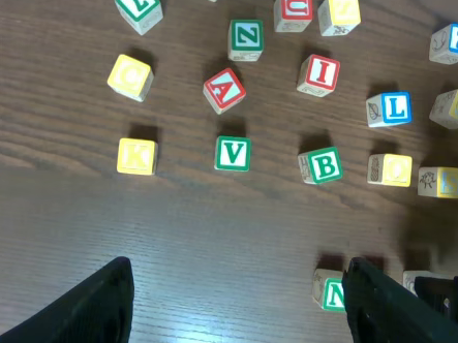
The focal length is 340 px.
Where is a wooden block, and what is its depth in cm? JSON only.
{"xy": [340, 7], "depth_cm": 32.4}
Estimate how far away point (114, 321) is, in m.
0.082
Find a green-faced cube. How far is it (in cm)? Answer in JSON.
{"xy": [246, 29], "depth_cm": 31.2}
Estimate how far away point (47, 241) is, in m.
0.312
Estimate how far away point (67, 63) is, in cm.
31.9
